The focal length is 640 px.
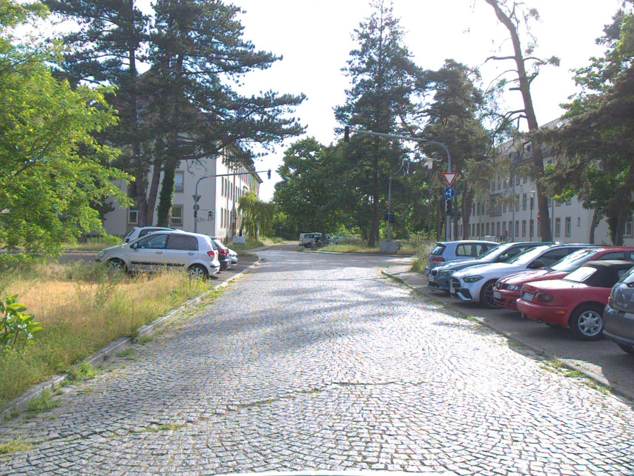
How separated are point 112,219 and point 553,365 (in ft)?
212

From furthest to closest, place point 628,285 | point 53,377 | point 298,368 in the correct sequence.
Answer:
point 628,285 > point 298,368 > point 53,377

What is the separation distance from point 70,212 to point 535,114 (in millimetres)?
27761

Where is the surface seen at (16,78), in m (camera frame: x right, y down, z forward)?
(-8.84, -4.46, 18.70)

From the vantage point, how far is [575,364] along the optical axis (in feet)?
28.0

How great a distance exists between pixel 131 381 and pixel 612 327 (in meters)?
6.36

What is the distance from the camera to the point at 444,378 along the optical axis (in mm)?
7287

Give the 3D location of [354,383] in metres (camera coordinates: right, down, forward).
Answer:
(0.40, 1.47, 6.83)

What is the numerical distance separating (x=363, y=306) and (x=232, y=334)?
4.81m

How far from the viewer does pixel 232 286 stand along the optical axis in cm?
2046

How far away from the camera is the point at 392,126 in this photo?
59.4 m

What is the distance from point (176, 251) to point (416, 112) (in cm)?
4952

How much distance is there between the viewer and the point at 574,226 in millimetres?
72510

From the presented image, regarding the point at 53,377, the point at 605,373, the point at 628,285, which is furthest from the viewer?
the point at 628,285

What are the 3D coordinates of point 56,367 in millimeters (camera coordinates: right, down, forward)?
(-2808, 1323, 6863)

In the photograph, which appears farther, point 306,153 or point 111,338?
point 306,153

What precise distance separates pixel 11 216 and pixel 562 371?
1617 centimetres

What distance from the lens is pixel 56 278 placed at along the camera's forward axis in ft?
55.6

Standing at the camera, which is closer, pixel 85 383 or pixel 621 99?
pixel 85 383

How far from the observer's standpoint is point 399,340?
9823 mm

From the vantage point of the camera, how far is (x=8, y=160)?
1734cm

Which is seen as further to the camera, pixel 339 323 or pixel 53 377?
pixel 339 323

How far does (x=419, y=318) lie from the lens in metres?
12.8
